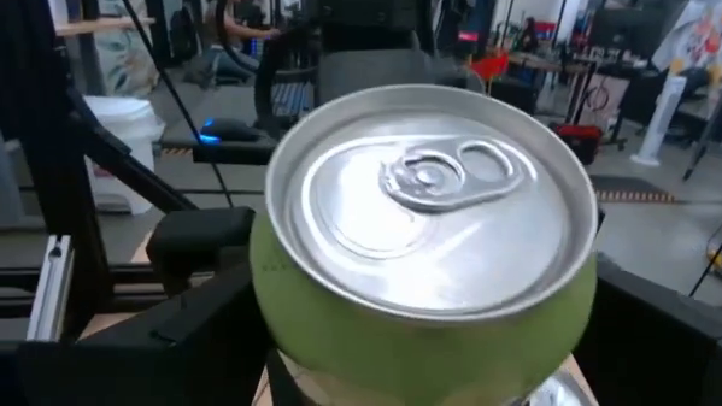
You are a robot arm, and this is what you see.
how far to the green can near column 424, row 233 from the fingertips
A. 44 millimeters B. 21 millimeters C. 31 millimeters
Answer: A
What is the Euclidean distance from the gripper fingertips to the silver pull-tab lid near column 429, row 182?
A. 21 millimeters B. 42 millimeters C. 11 millimeters D. 82 millimeters
Answer: B
